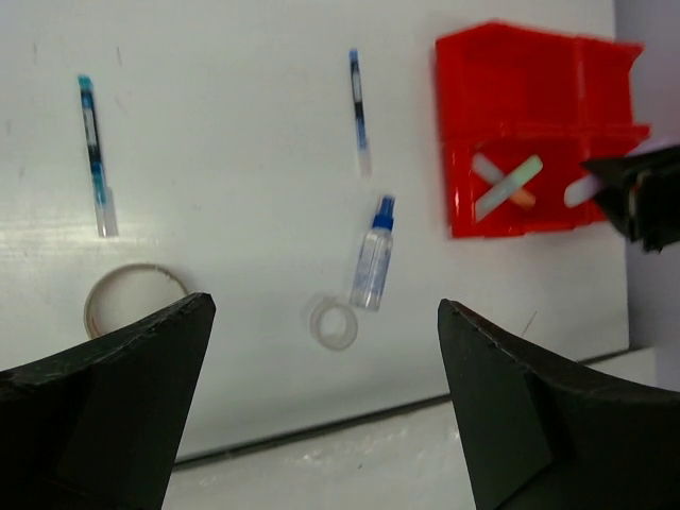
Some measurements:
1. how far the spot at pixel (128, 449) from the spot at pixel (289, 486)
(in cm)
39.8
2. Estimate the distance between the camera and the spot at pixel (128, 449). (in cm)
9.3
3. How far away does the spot at pixel (289, 486) sit from the point where this was shot in cm?
43.8
4. Depth estimate for the spot at pixel (566, 179), please. (in cm)
54.2
5. Which is the closer of the two, the spot at pixel (581, 475) or the spot at pixel (458, 102)?
spot at pixel (581, 475)
6. Work out how far the spot at pixel (300, 424) is from the camera's viewpoint. (in cm)
44.9
